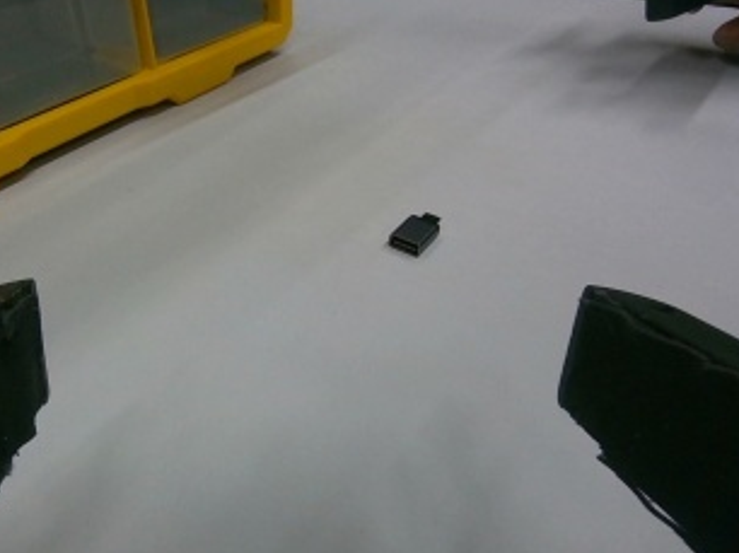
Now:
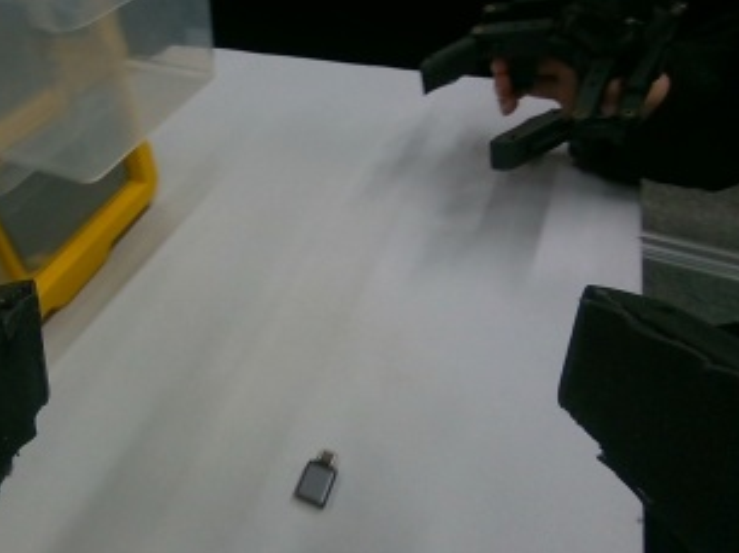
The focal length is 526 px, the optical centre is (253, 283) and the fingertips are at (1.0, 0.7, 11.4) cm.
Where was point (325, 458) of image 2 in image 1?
[427, 216]
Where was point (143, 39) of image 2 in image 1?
out of view
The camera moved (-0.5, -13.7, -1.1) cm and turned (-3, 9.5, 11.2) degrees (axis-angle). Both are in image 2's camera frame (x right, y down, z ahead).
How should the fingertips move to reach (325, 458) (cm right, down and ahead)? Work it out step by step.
In image 1: (427, 216)
Lens distortion: small
Corrected for the turn = (427, 216) rotated by (3, -9.5, -11.2) degrees = (318, 168)
Parallax in y = 168 - 458 = -290 px
Pixels from centre = 168 - 283 = -115 px
Depth = (focal length · move down - pixels from centre · move ahead) / parallax = (526 · (-13.7) - (-115) · (-1.1)) / (-290) = (-7206.2 - 126.5) / (-290) = -7332.7 / (-290) = 25.3 cm
Right of the camera = (x - centre x) · depth / focal length = (325 - 253) · 25.3 / 526 = 3.5 cm
Down from the camera = (y - centre y) · depth / focal length = (458 - 283) · 25.3 / 526 = 8.4 cm
From the fingertips = (right, down, depth) - fingertips = (3.5, 8.4, 25.3) - (1.0, 0.7, 11.4) = (2.5, 7.7, 13.9) cm
Between the fingers? no
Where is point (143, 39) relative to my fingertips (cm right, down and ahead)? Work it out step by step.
In image 1: out of view, so can't triangulate
Depth ≈ 23.1 cm
Right of the camera = (x - centre x) · depth / focal length = (143 - 253) · 23.1 / 526 = -4.8 cm
Down from the camera = (y - centre y) · depth / focal length = (39 - 283) · 23.1 / 526 = -10.7 cm
From the fingertips = (right, down, depth) - fingertips = (-4.8, -10.7, 23.1) - (1.0, 0.7, 11.4) = (-5.8, -11.4, 11.7) cm
Between the fingers? no
